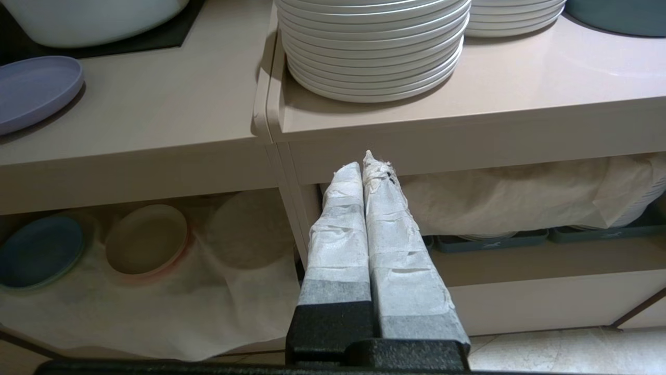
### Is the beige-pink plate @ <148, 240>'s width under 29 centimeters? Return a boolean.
true

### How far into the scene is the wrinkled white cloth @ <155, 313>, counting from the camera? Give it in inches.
29.1 inches, roughly.

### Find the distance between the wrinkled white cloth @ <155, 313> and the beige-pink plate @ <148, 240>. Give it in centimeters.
I'd say 17.8 centimeters.

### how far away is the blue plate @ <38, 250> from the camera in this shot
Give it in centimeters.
80.9 centimeters from the camera.

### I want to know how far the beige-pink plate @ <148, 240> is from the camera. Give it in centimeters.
Close to 81.4 centimeters.

